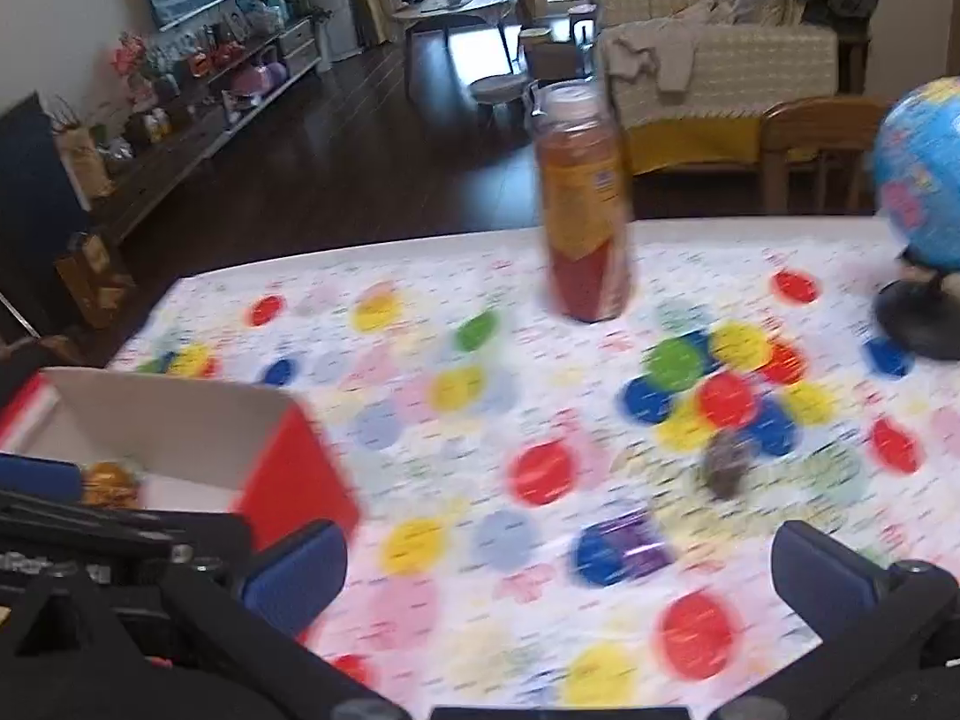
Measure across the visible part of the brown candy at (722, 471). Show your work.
True size ≈ 4.5 cm
Edge pixels: (714, 499), (735, 430)
Apparent size = √((735 − 714)² + (499 − 430)²) = 72 px
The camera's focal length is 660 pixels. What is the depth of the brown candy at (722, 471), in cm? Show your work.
Distance from the camera = focal length × true size / apparent size = 660 × 4.5 / 72 = 41.2 cm
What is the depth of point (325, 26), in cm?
398.8
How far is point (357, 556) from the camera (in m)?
0.390
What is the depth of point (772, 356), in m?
0.482
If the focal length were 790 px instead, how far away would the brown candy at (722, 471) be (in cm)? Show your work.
Distance from the camera = focal length × true size / apparent size = 790 × 4.5 / 72 = 49.4 cm
